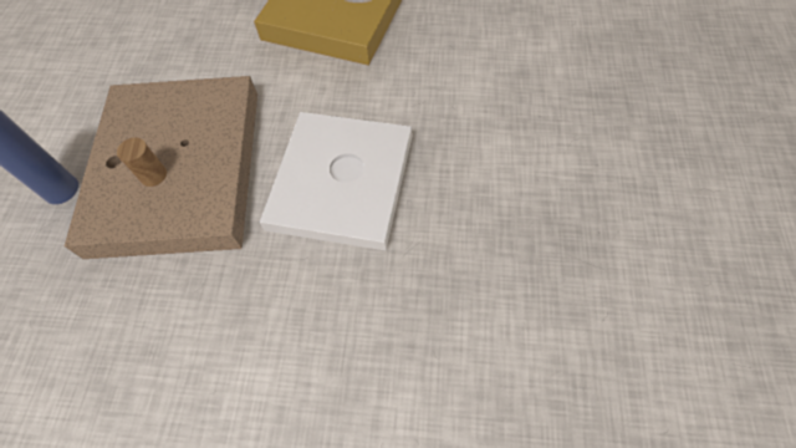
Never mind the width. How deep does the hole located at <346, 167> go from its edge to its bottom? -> 4 mm
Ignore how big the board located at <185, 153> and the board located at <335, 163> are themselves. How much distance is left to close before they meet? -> 12 mm
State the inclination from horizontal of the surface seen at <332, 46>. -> 90 deg
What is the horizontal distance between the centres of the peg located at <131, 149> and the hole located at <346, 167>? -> 112 mm
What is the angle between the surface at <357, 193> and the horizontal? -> 0 deg
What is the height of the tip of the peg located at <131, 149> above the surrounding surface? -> 26 mm
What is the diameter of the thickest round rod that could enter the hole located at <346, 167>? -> 21 mm
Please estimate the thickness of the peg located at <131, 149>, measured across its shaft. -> 16 mm
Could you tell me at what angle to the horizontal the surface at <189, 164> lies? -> 0 deg
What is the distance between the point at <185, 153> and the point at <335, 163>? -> 89 mm
